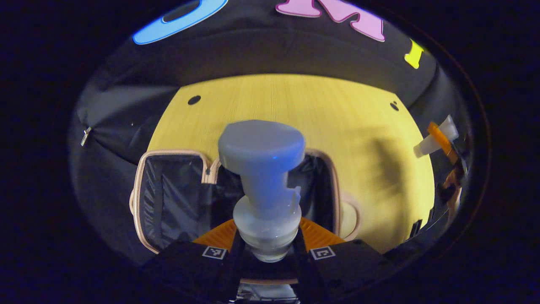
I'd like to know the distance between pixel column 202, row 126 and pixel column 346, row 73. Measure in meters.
0.569 meters
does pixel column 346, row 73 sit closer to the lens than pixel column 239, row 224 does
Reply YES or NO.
NO
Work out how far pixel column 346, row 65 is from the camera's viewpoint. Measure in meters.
0.332 meters
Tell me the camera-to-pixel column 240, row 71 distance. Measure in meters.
0.406 meters
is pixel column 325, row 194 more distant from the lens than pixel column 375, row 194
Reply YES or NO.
NO
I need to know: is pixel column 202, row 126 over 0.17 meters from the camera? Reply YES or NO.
YES
